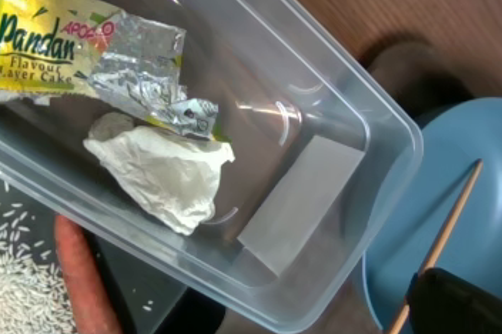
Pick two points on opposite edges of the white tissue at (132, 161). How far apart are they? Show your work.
Real size ≈ 8.0 cm
Endpoints: (85, 144), (215, 192)
Size in the image = √((215 - 85)² + (192 - 144)²) = 139 px
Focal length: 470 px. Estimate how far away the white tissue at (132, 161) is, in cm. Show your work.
Depth = focal length × real size / size in the image = 470 × 8.0 / 139 = 27.1 cm
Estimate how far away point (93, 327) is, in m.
0.281
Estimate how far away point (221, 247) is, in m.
0.319
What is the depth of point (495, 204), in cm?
40.2
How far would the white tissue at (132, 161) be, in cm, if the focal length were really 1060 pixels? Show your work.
Depth = focal length × real size / size in the image = 1060 × 8.0 / 139 = 61.0 cm
